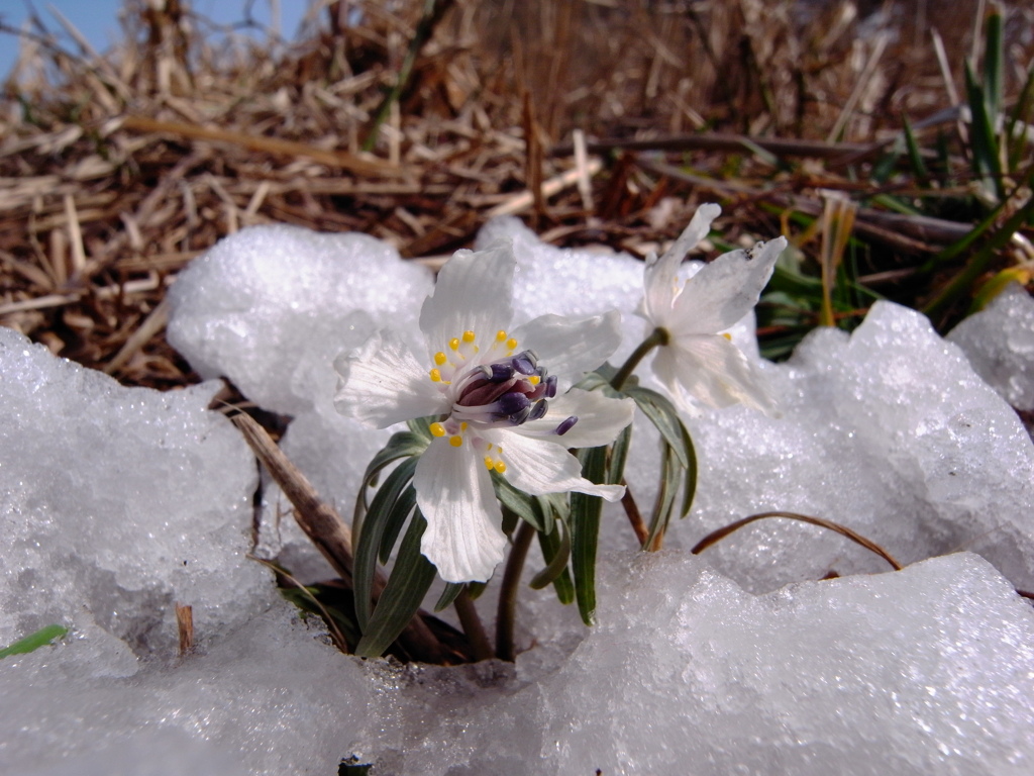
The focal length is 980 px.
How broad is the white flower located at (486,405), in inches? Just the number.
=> 0.8
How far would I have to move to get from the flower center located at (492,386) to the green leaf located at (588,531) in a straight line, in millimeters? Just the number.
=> 13
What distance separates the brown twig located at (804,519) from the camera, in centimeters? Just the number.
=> 7.3
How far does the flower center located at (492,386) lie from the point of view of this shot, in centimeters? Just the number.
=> 5.8
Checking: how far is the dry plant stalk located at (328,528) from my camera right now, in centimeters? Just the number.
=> 7.2
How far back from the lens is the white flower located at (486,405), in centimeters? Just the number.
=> 5.8
